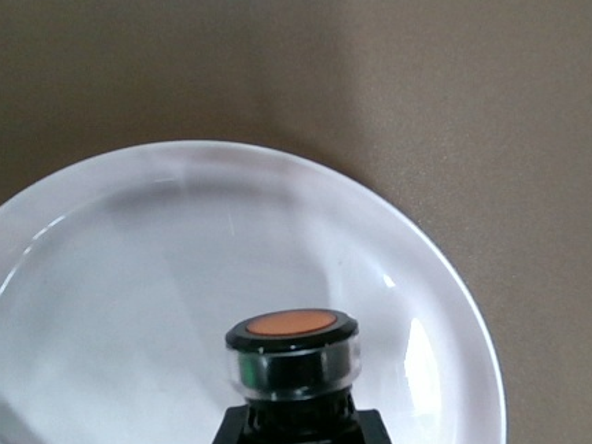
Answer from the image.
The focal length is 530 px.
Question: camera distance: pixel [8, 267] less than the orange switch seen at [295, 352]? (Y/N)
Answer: N

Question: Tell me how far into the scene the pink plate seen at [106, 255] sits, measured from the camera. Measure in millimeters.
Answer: 174 millimeters, roughly.

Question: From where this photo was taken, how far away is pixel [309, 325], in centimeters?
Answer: It's about 14.5 centimeters away.

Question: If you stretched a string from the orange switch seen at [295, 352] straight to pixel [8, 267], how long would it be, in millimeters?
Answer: About 98 millimeters apart.

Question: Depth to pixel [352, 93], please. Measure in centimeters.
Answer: Looks like 17.0 centimeters.

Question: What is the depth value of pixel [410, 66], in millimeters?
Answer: That's 168 millimeters.

